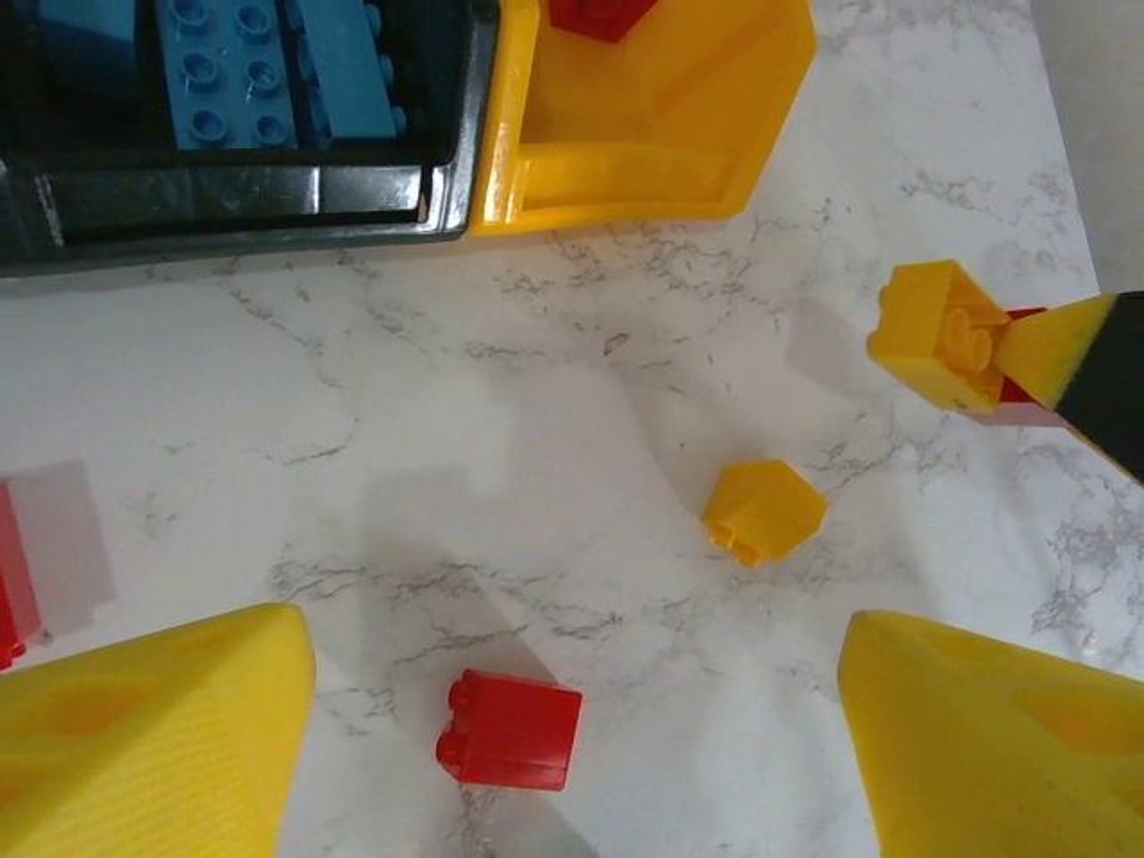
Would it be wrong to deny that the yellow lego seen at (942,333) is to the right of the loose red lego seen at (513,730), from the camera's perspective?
yes

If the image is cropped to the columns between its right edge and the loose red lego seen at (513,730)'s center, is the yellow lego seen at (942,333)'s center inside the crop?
yes

